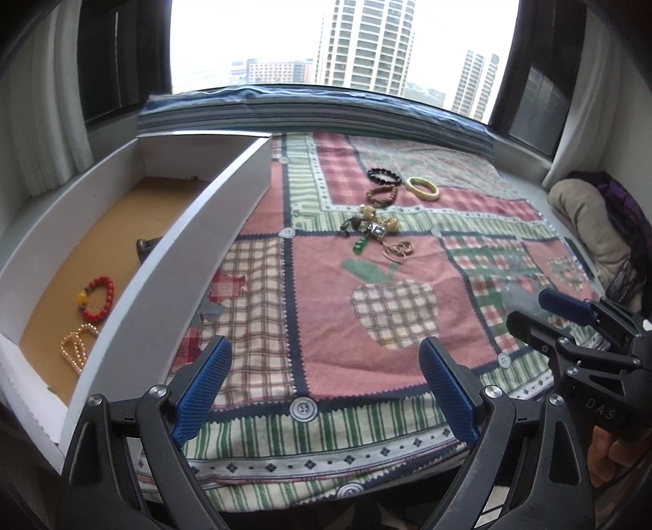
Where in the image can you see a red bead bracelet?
(98, 297)

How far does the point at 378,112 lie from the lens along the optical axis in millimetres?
618

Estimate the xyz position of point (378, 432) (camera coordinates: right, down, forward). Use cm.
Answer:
(4.8, 14.4, 18.6)

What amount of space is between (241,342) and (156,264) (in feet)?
0.373

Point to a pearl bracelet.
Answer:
(75, 346)

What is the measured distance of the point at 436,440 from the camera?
7.12 inches

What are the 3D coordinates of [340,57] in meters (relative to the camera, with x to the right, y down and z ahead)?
(0.055, -0.687, 0.597)

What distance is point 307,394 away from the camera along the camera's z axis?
0.204 metres

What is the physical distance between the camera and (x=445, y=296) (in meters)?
0.302

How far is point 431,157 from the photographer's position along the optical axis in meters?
0.628

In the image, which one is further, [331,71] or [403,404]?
[331,71]

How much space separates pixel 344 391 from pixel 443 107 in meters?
1.003

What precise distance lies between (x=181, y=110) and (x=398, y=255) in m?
0.683

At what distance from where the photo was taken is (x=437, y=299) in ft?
0.976

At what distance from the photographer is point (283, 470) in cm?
15.6

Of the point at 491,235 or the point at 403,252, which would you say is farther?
the point at 491,235

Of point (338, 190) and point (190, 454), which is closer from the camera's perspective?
point (190, 454)

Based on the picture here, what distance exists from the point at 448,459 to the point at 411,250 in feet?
0.924

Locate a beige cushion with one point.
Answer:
(582, 220)

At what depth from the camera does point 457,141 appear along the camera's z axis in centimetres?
68.5

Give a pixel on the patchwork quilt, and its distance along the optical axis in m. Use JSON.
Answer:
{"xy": [334, 326], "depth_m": 0.263}
